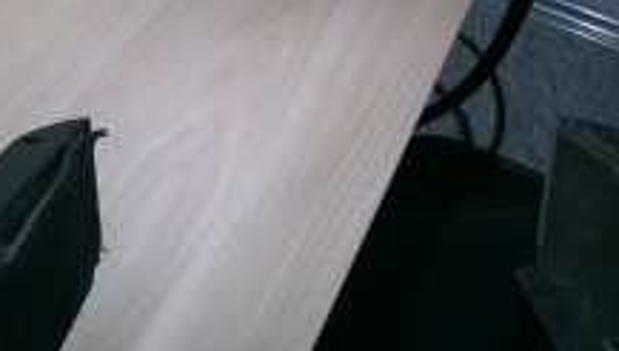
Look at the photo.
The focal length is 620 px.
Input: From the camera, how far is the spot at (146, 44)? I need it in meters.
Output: 0.231 m
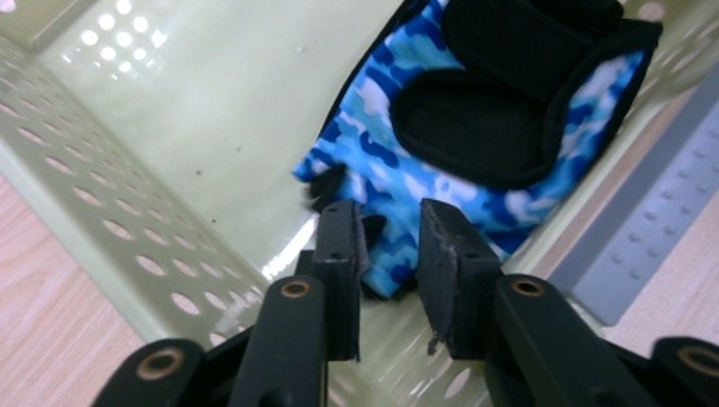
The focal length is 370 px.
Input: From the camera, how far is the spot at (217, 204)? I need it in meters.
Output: 0.178 m
